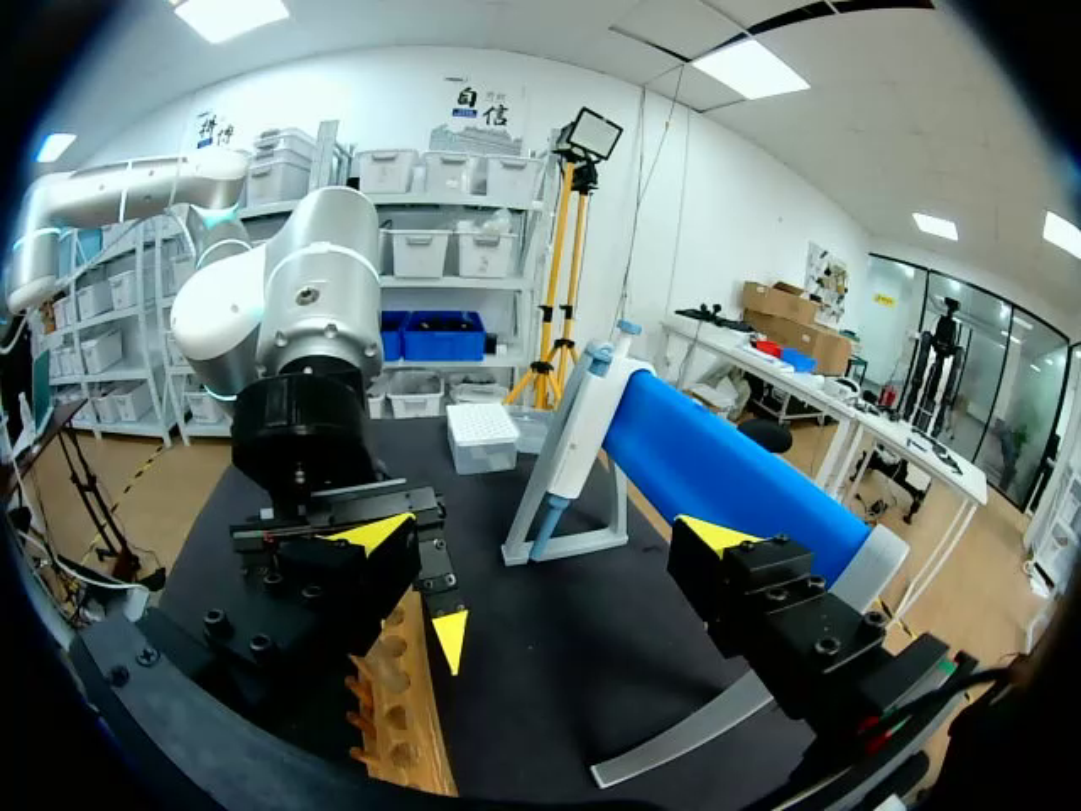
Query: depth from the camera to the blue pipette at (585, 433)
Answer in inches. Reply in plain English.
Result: The blue pipette at (585, 433) sits 10.3 in from the camera.
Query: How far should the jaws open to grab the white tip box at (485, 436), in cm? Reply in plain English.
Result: To fit around the white tip box at (485, 436), the fingers should spread 11.2 cm.
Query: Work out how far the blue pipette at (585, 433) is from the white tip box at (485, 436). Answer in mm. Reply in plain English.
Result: As the crow flies, the blue pipette at (585, 433) to the white tip box at (485, 436) is 320 mm.
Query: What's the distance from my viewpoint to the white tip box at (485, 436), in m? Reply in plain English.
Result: From the lens, the white tip box at (485, 436) is about 0.554 m away.
